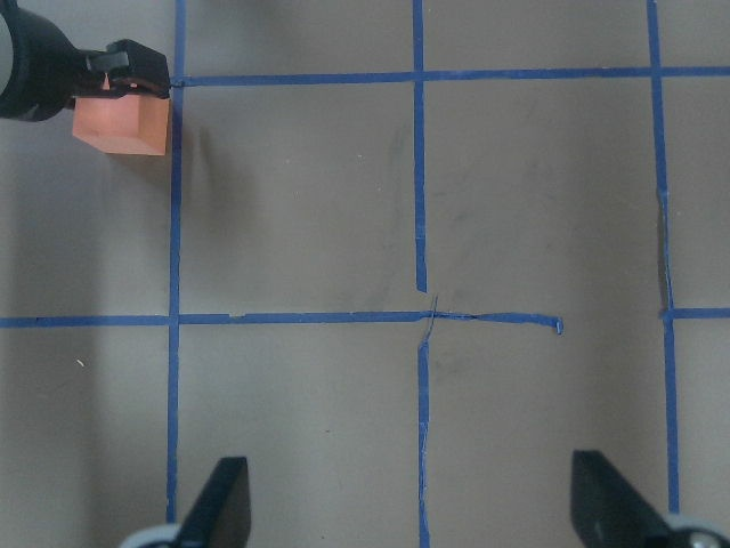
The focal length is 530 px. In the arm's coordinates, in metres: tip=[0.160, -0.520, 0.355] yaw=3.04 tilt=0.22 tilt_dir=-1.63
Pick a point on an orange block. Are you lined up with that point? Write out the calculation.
Orange block: pixel (128, 125)
Where the gripper would land: (388, 377)
Offset right in the picture: about -0.229 m
Offset up in the picture: about 0.232 m
Picture right, in the arm's axes = (cos(yaw), sin(yaw)) = (cos(3.04), sin(3.04)) = (-0.995, 0.101)
Picture up, in the arm's axes = (-sin(yaw), cos(yaw)) = (-0.101, -0.995)
Move = offset right * picture right + offset up * picture up = -0.229 * (-0.995, 0.101) + 0.232 * (-0.101, -0.995) = (0.204, -0.254) m
Target = tip + move = (0.160, -0.520) + (0.204, -0.254) = (0.364, -0.774) m
Distance to move = sqrt(0.204^2 + (-0.254)^2) = 0.326 m
Lined up (within 0.02 m)? 0.326 >= 0.02, so no
